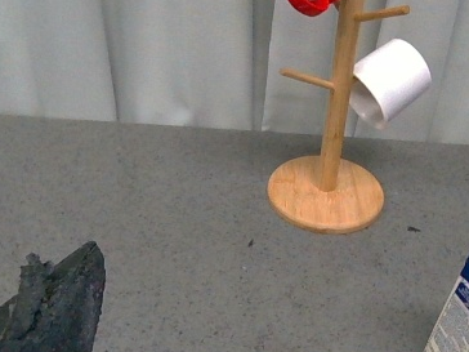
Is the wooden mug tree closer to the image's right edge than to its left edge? yes
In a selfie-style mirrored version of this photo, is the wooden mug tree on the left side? yes
